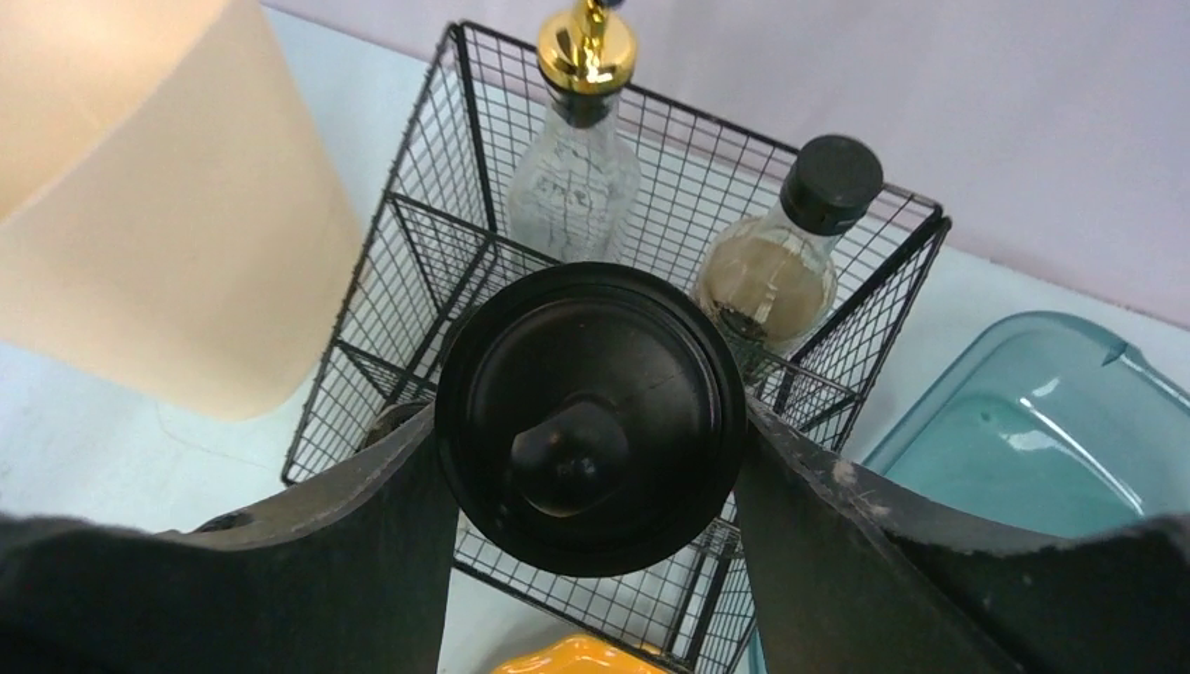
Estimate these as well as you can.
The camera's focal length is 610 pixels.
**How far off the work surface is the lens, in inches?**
The camera is at 18.0 inches.

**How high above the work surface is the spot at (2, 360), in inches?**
Its height is 0.0 inches.

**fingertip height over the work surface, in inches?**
The tips are 12.3 inches up.

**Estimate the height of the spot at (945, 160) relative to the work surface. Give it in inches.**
It's 3.5 inches up.

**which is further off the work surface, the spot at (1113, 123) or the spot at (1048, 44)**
The spot at (1048, 44) is higher.

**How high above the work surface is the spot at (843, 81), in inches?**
It's 5.0 inches up.

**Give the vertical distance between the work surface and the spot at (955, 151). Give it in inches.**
It's 4.0 inches up.

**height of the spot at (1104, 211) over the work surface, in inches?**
It's 3.7 inches up.

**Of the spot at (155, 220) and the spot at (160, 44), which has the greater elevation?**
The spot at (155, 220) is higher.

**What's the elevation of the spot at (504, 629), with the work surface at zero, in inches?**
Its height is 0.0 inches.

